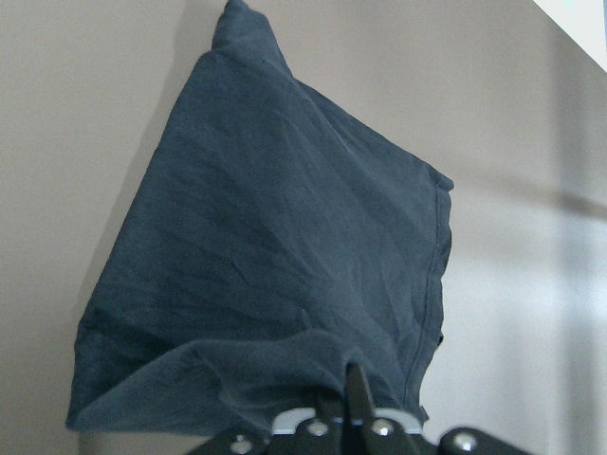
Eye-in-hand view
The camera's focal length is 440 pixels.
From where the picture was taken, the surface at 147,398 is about 11.2 inches away.
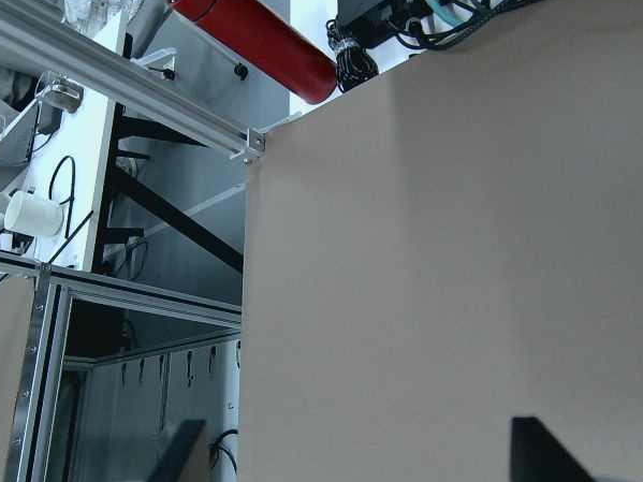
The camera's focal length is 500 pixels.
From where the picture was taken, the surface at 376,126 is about 21.6 inches away.
